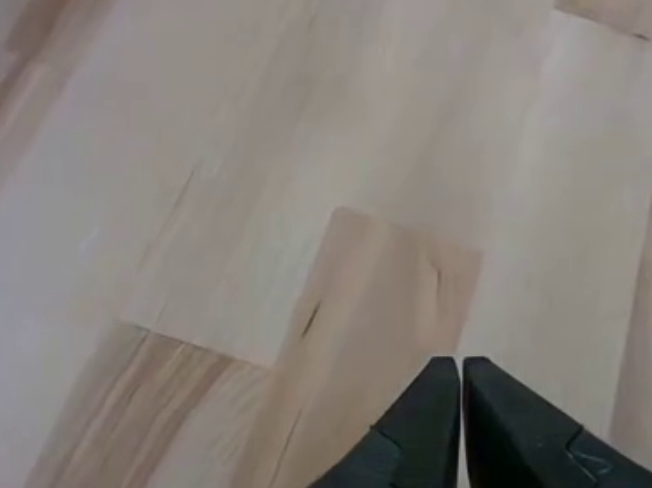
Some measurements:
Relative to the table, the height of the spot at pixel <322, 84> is 0.000 meters.
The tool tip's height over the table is 0.038 meters.
